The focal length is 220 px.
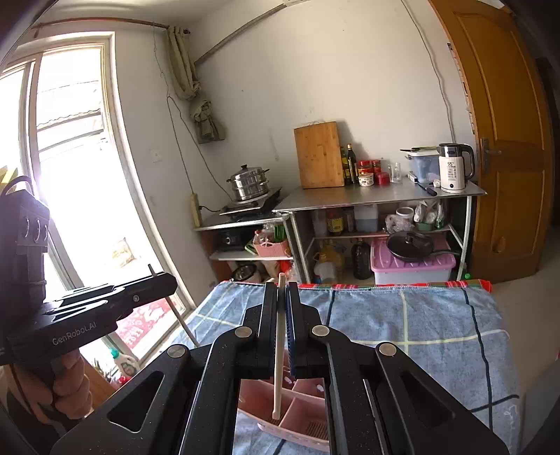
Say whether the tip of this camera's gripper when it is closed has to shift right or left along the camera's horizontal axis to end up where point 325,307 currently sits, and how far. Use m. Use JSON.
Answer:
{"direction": "right", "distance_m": 0.106}

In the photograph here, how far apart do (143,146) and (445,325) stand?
5.315 feet

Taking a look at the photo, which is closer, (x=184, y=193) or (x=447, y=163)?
(x=447, y=163)

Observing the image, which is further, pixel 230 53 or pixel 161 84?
pixel 230 53

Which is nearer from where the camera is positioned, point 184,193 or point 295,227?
point 295,227

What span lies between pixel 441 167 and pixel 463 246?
46.5 centimetres

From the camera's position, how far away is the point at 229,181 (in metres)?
1.418

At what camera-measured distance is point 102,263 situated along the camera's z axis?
279.2 centimetres

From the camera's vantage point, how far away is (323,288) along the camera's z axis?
0.535 meters

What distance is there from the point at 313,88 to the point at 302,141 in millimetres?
407

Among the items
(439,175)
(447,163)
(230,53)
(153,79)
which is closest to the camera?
(447,163)

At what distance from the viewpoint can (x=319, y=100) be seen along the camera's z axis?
1.243 metres

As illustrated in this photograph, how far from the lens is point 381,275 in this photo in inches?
44.72

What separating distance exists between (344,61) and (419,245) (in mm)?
1274

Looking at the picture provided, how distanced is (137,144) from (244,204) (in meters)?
0.826

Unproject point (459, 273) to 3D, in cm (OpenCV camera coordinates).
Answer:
(108.0, 22.7, 93.1)

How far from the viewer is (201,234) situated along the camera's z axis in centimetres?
154.0

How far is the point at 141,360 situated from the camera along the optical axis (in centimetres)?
104.7

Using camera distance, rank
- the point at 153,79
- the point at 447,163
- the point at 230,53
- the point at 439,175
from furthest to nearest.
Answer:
the point at 230,53
the point at 153,79
the point at 439,175
the point at 447,163

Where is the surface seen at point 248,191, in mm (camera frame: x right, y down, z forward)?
(-196, -284, 1370)

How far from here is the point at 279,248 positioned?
1.302m

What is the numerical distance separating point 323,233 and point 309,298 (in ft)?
3.387

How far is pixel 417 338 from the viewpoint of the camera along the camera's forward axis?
0.311 meters

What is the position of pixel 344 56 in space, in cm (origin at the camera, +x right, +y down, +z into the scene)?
(44.1, -119.5, 102.0)

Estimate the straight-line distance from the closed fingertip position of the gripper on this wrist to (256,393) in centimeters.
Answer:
21.2

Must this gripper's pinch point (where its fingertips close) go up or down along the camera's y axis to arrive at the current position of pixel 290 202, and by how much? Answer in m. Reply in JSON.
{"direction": "up", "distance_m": 0.231}

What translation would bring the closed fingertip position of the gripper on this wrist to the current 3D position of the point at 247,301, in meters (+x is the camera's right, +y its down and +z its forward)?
(-0.086, 0.145, 0.435)
